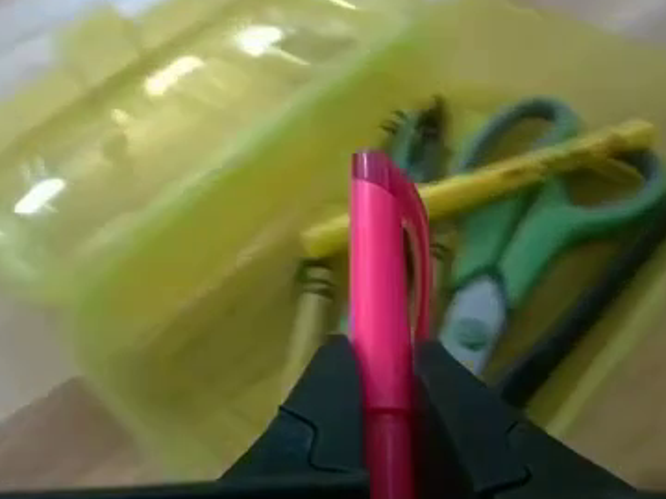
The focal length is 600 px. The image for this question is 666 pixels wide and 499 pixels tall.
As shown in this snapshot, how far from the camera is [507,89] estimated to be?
0.27m

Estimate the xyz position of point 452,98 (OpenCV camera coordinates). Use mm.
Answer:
(53, -67, 269)

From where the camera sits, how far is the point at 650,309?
19.4 cm

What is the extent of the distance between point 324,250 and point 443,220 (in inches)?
1.80

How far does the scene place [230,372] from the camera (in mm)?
197

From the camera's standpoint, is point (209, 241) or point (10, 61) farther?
point (10, 61)

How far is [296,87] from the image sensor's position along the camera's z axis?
288 mm

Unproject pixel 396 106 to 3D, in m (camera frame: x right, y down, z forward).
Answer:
(0.028, -0.063, 0.264)

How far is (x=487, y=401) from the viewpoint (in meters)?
0.08

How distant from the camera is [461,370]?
0.09 metres

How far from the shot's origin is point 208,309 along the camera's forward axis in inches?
8.38

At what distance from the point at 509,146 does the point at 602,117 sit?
1.80 inches

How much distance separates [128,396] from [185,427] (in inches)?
0.96

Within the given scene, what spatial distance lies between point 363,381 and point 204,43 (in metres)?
0.28

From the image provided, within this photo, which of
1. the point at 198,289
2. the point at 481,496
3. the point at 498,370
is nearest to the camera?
the point at 481,496

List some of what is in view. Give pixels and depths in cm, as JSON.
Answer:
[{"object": "pink pen", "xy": [387, 328], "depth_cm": 9.9}, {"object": "yellow pencil", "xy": [526, 172], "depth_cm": 22.5}]

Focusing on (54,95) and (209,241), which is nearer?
(209,241)

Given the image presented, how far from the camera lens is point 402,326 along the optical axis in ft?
0.33
